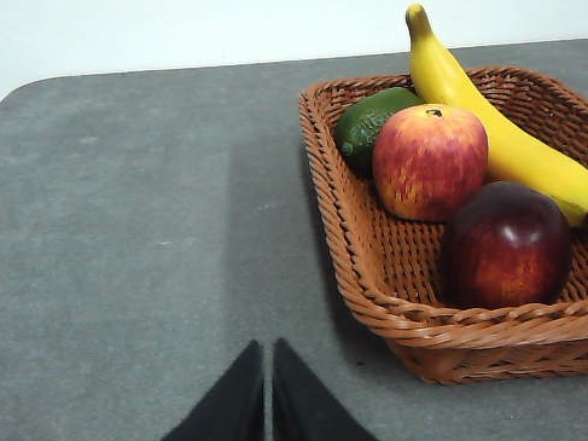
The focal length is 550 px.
What's the as-the-crow-flies distance from the spot at pixel <362, 430> to the spot at pixel <95, 166> (inches)?
17.0 in
In terms of distance from the camera, by what margin does the spot at pixel <309, 34> exceed the spot at pixel <362, 430> (inches)?
23.6 in
What's the distance to the spot at pixel <470, 126> from the camera position (inches)?
13.1 in
Find the distance between the spot at pixel <551, 290> and the camera. In inches, please.
10.2 in
Of the spot at pixel <95, 166> and the spot at pixel <227, 206>, which lies nearer to the camera?
the spot at pixel <227, 206>
